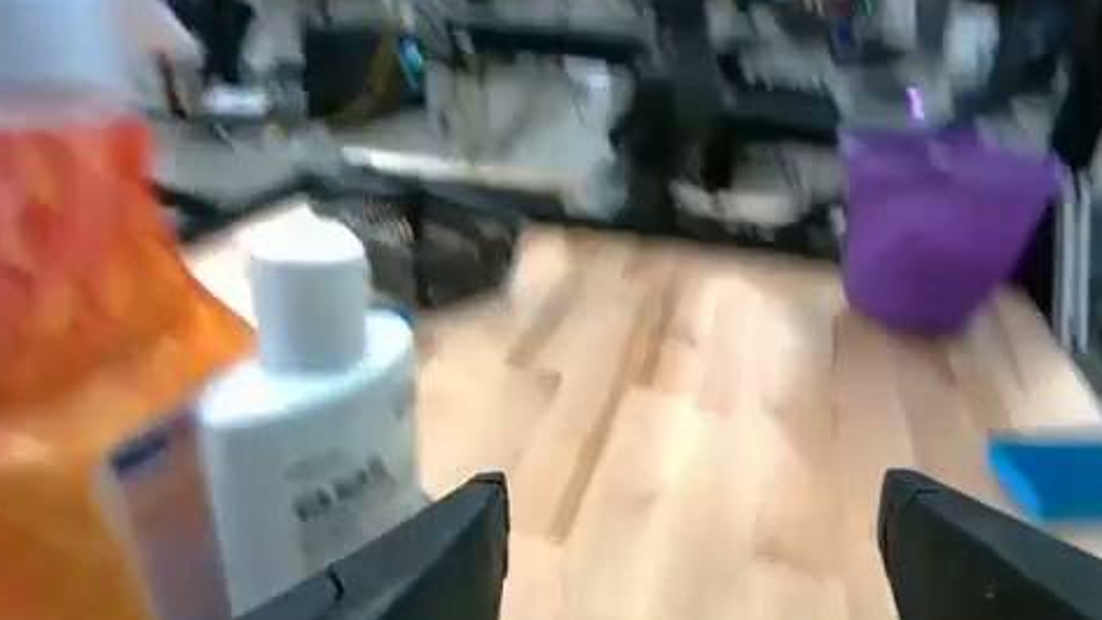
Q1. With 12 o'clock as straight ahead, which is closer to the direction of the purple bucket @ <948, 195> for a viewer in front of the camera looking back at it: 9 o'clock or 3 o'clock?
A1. 9 o'clock

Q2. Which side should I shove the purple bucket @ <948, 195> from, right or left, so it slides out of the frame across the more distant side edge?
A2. right

